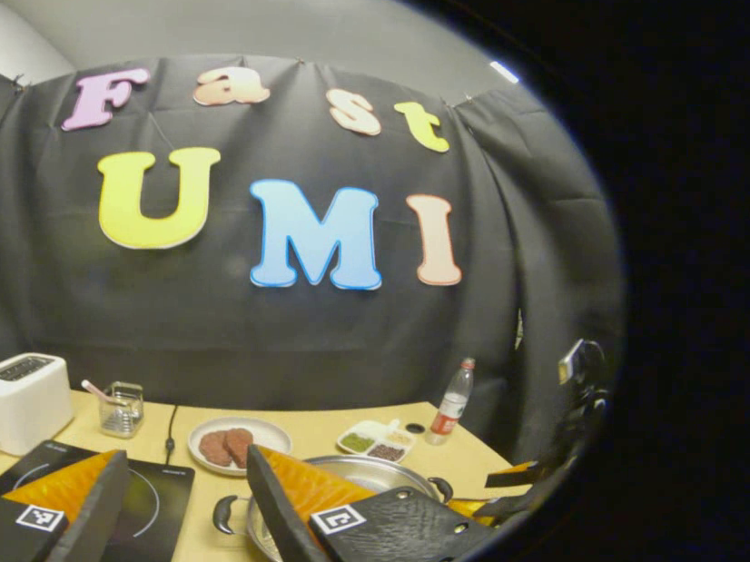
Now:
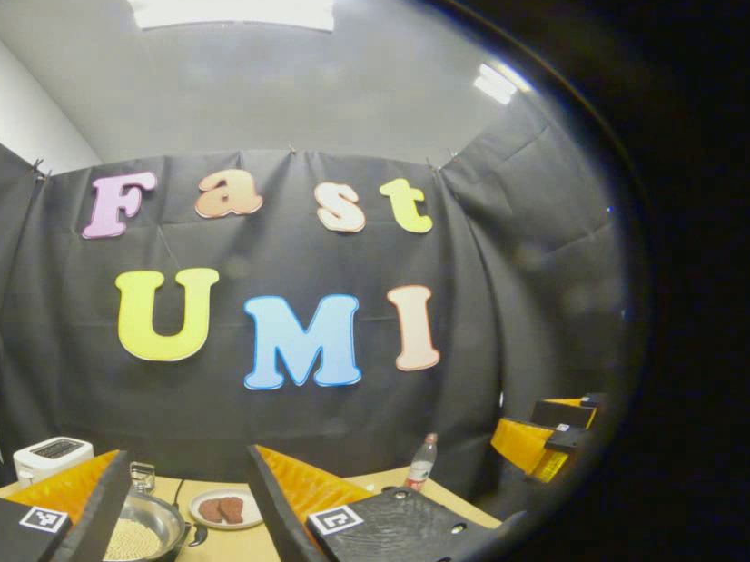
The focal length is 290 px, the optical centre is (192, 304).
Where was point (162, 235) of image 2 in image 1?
[154, 120]
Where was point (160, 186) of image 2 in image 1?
[153, 80]
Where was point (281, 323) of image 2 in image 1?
[294, 210]
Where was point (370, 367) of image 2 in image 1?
[390, 273]
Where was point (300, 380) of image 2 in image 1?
[314, 278]
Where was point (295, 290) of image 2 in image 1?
[308, 180]
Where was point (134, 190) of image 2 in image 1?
[124, 84]
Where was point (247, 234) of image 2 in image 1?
[252, 122]
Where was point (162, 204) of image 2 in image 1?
[154, 95]
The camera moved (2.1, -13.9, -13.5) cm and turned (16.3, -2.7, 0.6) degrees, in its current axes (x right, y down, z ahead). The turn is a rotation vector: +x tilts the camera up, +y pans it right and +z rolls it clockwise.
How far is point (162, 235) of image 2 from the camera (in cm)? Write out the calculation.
In image 1: (154, 120)
Lens distortion: too large to triangulate
Depth by eye ≈ 103.8 cm
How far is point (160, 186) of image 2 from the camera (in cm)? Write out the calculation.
In image 1: (153, 80)
Lens distortion: too large to triangulate
Depth by eye ≈ 113.2 cm
